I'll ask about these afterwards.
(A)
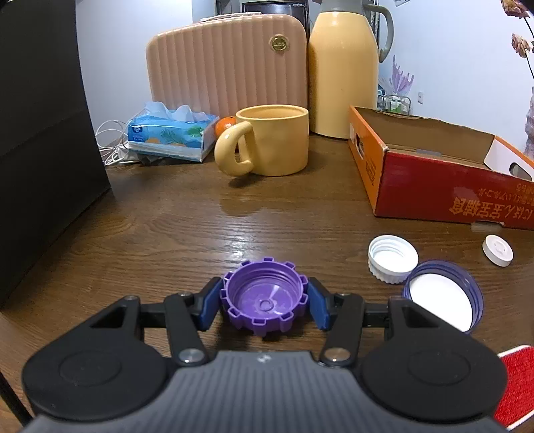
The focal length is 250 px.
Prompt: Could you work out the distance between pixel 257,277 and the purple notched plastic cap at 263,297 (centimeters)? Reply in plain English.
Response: The straight-line distance between pixel 257,277 and the purple notched plastic cap at 263,297 is 1.5 cm.

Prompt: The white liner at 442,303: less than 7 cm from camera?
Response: no

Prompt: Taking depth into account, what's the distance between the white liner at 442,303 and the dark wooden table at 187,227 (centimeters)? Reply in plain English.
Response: A straight line from the white liner at 442,303 to the dark wooden table at 187,227 would be 23.9 cm long.

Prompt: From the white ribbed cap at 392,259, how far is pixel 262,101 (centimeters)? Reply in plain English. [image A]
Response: A string stretched from the white ribbed cap at 392,259 to pixel 262,101 would measure 36.1 cm.

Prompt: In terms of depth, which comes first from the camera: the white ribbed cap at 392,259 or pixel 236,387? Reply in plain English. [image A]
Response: Checking the white ribbed cap at 392,259 against pixel 236,387, the one with less depth is pixel 236,387.

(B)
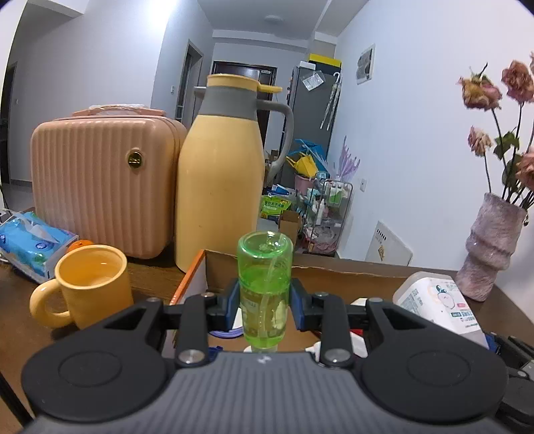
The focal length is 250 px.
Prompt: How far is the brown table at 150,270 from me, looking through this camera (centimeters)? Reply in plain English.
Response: From the lens, the brown table at 150,270 is about 38.2 cm away.

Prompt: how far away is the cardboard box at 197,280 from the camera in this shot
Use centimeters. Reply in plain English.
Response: From where the picture was taken, the cardboard box at 197,280 is about 30.4 cm away.

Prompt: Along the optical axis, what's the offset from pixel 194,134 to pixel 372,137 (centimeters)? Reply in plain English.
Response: The distance from the camera to pixel 372,137 minus the distance to pixel 194,134 comes out to 131.9 cm.

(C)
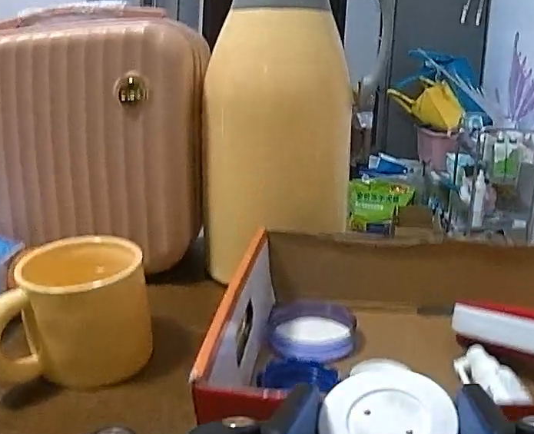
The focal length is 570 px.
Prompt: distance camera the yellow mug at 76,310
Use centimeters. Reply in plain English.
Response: The yellow mug at 76,310 appears at a camera distance of 36.1 cm.

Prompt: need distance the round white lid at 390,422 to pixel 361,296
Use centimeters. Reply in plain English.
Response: Between the round white lid at 390,422 and pixel 361,296, the distance is 35.9 cm.

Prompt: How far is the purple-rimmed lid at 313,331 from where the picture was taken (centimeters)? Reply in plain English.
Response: The purple-rimmed lid at 313,331 has a depth from the camera of 44.3 cm.

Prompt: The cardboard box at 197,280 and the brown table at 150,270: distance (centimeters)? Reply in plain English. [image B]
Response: In the real scene, the cardboard box at 197,280 and the brown table at 150,270 are separated by 13.2 cm, point to point.

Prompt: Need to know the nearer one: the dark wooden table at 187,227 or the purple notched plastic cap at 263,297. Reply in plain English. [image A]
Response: Checking the dark wooden table at 187,227 against the purple notched plastic cap at 263,297, the one with less depth is the purple notched plastic cap.

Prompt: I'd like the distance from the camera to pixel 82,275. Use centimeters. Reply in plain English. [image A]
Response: The image puts pixel 82,275 at a depth of 18.8 cm.

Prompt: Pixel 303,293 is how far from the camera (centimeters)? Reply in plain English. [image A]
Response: The depth of pixel 303,293 is 14.0 cm.

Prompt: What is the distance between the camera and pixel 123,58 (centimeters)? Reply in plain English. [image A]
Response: The z-distance from the camera to pixel 123,58 is 210.9 cm.

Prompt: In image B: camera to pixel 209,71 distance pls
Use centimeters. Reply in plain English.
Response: Looking through the camera, pixel 209,71 is about 398.0 cm away.

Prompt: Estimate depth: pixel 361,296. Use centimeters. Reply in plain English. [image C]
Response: The distance between the camera and pixel 361,296 comes out to 48.2 cm.

